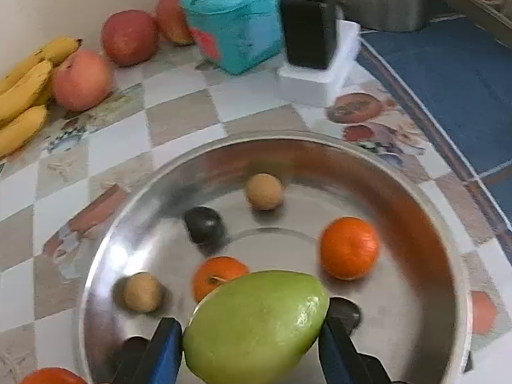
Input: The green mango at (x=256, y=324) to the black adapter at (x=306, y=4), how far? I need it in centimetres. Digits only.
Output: 23.0
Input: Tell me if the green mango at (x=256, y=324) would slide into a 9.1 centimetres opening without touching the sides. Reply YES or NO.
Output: YES
